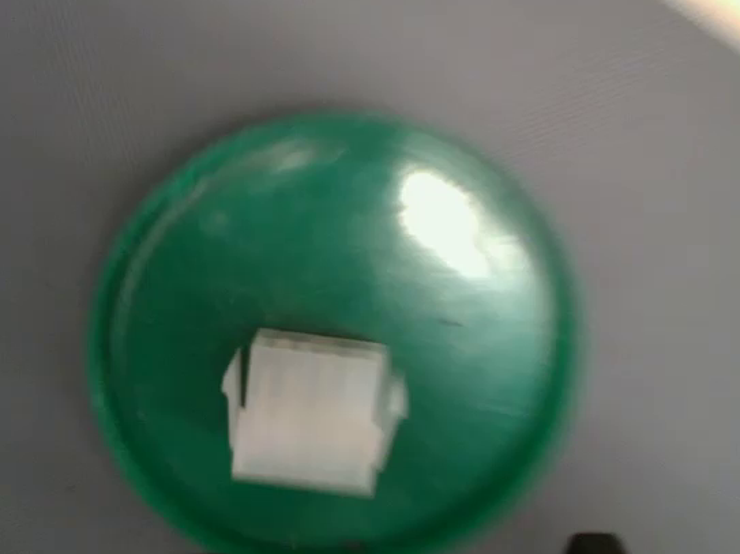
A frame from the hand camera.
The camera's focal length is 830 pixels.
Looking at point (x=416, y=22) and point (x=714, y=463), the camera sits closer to point (x=416, y=22).
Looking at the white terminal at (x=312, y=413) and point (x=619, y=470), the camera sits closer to the white terminal at (x=312, y=413).
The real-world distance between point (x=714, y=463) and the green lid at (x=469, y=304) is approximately 67 mm.
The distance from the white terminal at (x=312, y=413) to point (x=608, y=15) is 92 mm.
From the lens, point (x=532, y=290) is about 166 mm away.
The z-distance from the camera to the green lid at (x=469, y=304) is 166 mm.
